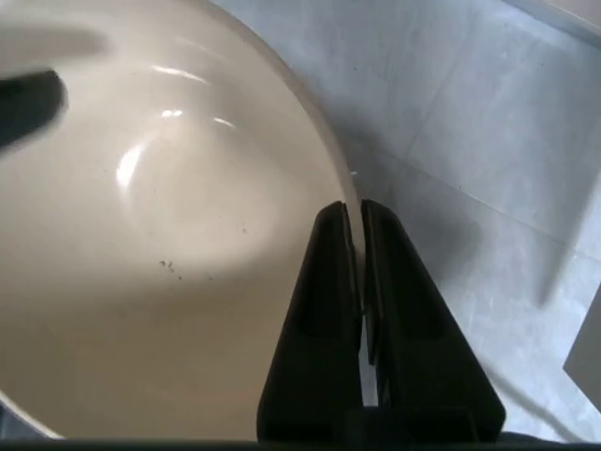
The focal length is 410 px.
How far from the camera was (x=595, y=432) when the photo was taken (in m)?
0.68

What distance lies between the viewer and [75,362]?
0.16 meters

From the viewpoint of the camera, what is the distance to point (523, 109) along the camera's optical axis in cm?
60.5

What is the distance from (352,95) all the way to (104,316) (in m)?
0.56

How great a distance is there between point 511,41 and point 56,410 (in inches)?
26.72

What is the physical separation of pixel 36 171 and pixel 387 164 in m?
0.56

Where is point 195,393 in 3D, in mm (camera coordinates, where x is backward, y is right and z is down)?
(-155, -39, 63)

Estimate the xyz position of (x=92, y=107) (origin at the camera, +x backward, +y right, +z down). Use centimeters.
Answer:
(-16.3, -8.1, -4.6)

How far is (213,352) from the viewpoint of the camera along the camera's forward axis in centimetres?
16.4

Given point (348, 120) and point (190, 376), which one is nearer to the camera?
point (190, 376)

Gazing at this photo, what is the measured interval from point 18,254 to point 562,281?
0.72m

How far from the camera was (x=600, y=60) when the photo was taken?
1.817 feet

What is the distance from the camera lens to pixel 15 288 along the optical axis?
163 mm

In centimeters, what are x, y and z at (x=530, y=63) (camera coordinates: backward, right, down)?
(-58.7, 34.4, -24.3)

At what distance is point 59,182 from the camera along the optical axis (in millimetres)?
167

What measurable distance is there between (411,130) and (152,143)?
1.781 feet

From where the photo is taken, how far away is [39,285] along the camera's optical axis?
16.7cm

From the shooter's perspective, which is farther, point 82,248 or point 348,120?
point 348,120

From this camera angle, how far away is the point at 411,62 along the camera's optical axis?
62.5 cm

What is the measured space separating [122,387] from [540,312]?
68.6cm
